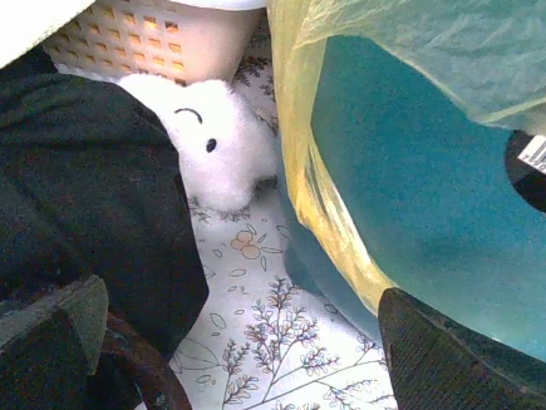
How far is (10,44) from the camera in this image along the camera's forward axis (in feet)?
0.550

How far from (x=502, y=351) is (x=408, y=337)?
0.032m

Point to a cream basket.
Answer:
(158, 40)

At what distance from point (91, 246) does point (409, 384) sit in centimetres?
11.1

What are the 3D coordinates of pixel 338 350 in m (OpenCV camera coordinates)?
(0.031, 0.070, 0.232)

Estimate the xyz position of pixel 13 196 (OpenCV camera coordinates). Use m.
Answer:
(-0.085, -0.003, 0.156)

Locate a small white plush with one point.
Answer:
(208, 146)

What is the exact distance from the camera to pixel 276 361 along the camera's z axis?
0.226 meters

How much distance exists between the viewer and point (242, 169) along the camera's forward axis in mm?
255

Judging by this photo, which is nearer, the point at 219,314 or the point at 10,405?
the point at 10,405

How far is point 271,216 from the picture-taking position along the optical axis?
27.2 cm

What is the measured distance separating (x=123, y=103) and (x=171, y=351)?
0.098 m

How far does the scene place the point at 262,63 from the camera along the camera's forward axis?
1.003 ft

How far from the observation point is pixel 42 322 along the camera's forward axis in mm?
102

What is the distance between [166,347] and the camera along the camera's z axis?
7.18 inches

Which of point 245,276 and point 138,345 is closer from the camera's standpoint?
point 138,345

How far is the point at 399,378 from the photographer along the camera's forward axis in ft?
0.426

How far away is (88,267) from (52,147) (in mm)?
46

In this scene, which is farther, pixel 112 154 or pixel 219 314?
pixel 219 314
